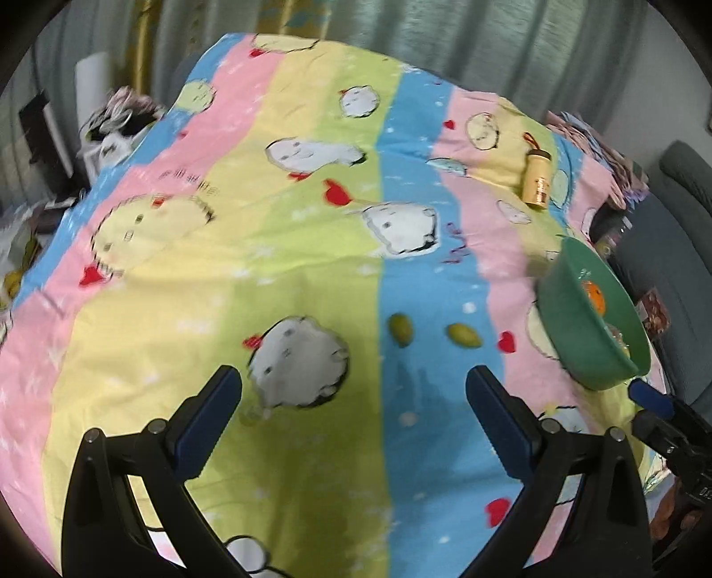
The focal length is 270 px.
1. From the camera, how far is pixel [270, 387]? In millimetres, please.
163 mm
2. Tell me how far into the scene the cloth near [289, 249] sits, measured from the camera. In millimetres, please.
245 mm
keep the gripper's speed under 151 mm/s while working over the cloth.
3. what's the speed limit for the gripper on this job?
151 mm/s
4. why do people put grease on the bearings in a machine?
it cuts down friction so the parts turn smoothly and wear out more slowly.
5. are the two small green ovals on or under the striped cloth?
on
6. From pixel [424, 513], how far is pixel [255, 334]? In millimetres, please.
171 mm
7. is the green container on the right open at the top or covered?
open at the top
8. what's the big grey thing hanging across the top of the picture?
a curtain
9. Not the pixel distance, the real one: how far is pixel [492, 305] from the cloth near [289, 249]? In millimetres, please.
214 mm
